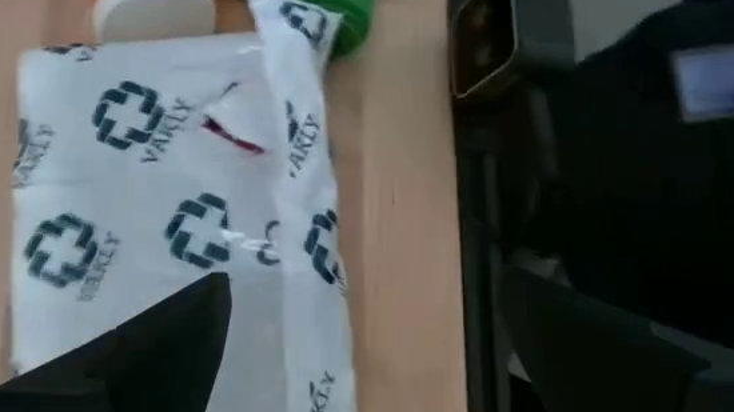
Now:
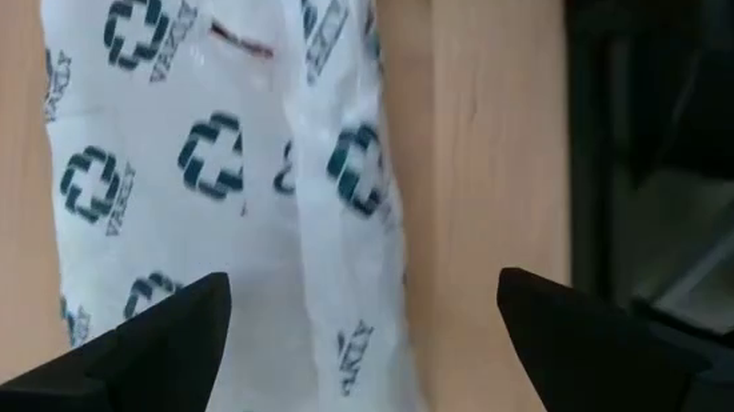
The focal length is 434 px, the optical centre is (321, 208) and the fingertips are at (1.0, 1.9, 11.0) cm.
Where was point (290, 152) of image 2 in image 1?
[272, 230]
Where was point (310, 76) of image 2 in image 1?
[292, 171]
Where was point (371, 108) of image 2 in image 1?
[333, 200]
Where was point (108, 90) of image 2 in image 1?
[93, 164]
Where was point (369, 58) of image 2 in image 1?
[330, 162]
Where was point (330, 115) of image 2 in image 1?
[307, 202]
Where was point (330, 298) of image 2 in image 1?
[304, 351]
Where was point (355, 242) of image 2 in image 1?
[324, 304]
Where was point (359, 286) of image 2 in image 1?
[326, 341]
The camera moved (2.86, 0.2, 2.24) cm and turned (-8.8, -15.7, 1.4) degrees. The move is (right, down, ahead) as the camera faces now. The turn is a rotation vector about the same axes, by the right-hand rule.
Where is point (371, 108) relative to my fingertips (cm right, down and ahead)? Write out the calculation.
Match in image 1: (333, 200)
Lens distortion: small
With the camera's turn undone = (333, 200) rotated by (8.8, 15.7, -1.4) degrees = (456, 128)
Disparity in x = 456 - 371 = 85 px
Pixels from centre = 456 - 321 = 135 px
Depth = (focal length × move right - pixels from centre × move ahead) / disparity = (434 × 2.86 - 135 × 2.24) / 85 = (1241.24 - 302.4) / 85 = 938.84 / 85 = 11.0 cm
Right of the camera = (x - centre x) × depth / focal length = (371 - 321) × 11.0 / 434 = 1.3 cm
Down from the camera = (y - centre y) × depth / focal length = (108 - 208) × 11.0 / 434 = -2.5 cm
Offset = (right, down, depth) - fingertips = (1.3, -2.5, 11.0) - (1.0, 1.9, 11.0) = (0.3, -4.4, 0.0) cm
Between the fingers? no
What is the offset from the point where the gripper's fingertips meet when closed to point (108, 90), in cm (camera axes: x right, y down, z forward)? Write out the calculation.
Match in image 1: (93, 164)
Lens distortion: small
With the camera's turn undone = (93, 164) rotated by (8.8, 15.7, -1.4) degrees = (223, 106)
Disparity in x = 223 - 108 = 115 px
Pixels from centre = 223 - 321 = -98 px
Depth = (focal length × move right - pixels from centre × move ahead) / disparity = (434 × 2.86 - (-98) × 2.24) / 115 = (1241.24 - (-219.52)) / 115 = 1460.76 / 115 = 12.7 cm
Right of the camera = (x - centre x) × depth / focal length = (108 - 321) × 12.7 / 434 = -6.2 cm
Down from the camera = (y - centre y) × depth / focal length = (90 - 208) × 12.7 / 434 = -3.5 cm
Offset = (right, down, depth) - fingertips = (-6.2, -3.5, 12.7) - (1.0, 1.9, 11.0) = (-7.2, -5.4, 1.7) cm
Between the fingers? no
